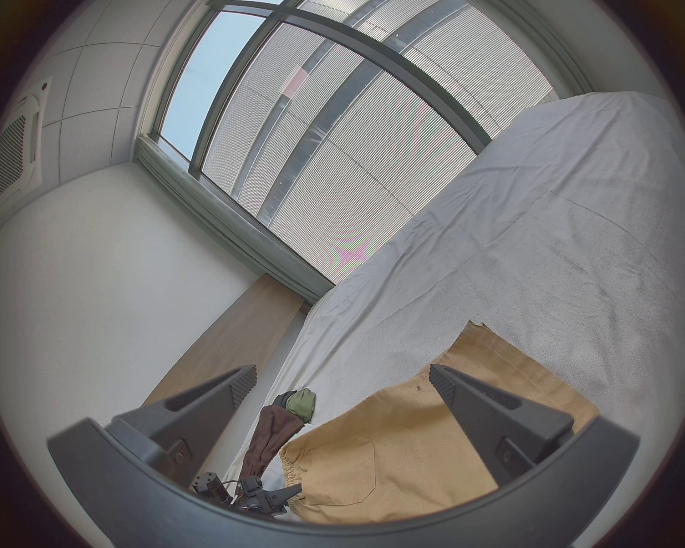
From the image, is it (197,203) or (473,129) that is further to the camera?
(197,203)

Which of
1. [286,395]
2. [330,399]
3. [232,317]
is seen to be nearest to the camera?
[330,399]

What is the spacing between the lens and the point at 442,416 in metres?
0.18

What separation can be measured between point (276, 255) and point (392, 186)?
912 mm

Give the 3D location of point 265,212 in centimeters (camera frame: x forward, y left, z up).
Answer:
(133.6, 59.4, 47.7)

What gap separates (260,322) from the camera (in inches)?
44.73

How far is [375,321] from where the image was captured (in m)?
0.55

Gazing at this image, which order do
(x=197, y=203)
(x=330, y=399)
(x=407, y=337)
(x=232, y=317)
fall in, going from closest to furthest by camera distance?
1. (x=407, y=337)
2. (x=330, y=399)
3. (x=232, y=317)
4. (x=197, y=203)

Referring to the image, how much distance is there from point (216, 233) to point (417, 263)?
1.51m

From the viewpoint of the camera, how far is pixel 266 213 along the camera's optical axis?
133.5 cm

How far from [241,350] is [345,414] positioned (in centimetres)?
91.3

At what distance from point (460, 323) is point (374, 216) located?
3.179 feet

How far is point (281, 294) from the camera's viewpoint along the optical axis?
1.38 meters

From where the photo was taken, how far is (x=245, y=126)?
3.350 feet

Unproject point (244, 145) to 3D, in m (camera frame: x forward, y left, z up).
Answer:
(1.099, 0.714, 0.948)

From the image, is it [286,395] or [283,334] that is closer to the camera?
[286,395]

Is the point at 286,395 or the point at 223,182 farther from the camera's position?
the point at 223,182

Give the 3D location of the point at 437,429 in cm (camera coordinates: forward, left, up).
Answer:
(18.5, -12.8, -20.7)

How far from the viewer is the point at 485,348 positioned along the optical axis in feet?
0.64

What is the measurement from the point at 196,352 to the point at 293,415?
705 millimetres

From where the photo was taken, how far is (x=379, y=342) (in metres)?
0.46

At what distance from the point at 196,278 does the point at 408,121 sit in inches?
65.57

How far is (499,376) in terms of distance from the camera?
0.529ft
